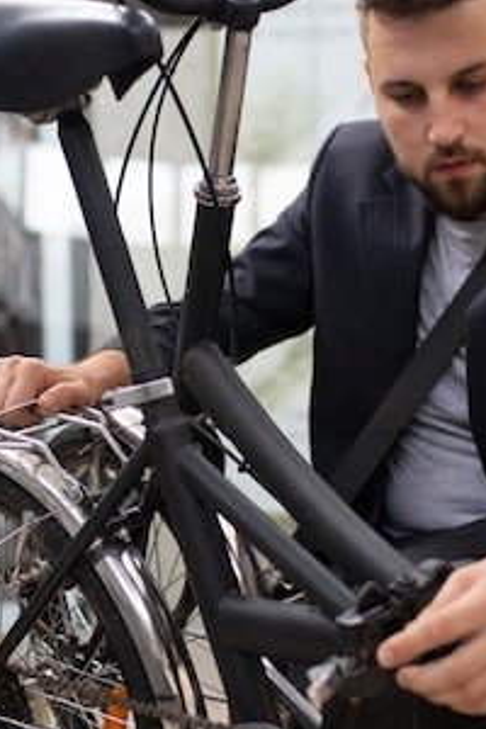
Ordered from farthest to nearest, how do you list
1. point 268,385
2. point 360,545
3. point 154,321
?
1. point 268,385
2. point 154,321
3. point 360,545

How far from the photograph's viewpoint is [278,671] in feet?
4.06

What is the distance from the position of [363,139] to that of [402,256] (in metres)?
0.17

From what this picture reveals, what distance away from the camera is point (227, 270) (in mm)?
1325

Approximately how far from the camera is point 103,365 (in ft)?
4.77

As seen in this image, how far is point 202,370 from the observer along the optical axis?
1.25 metres

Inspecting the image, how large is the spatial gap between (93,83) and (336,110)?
303cm

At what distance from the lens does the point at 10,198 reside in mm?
4121

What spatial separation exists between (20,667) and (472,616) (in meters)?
0.60

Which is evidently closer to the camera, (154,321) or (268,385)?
(154,321)

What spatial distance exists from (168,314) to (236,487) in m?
0.28

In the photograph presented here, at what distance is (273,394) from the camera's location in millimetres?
3883

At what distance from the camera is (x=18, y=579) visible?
143cm

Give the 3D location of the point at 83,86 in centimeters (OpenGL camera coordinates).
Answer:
(-13, 22, -116)

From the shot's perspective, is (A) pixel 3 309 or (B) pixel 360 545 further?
(A) pixel 3 309

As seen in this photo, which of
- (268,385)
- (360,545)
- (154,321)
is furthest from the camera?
(268,385)

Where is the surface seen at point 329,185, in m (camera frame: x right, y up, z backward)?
(0.09, 0.20, -1.59)

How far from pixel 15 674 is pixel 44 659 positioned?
50mm

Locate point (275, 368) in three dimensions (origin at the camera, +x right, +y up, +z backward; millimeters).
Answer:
(89, -10, -3923)

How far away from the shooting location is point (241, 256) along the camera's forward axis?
164 cm

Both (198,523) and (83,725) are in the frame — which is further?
(83,725)

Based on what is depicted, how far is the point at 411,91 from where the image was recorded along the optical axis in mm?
1351

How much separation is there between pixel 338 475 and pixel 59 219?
2.73m
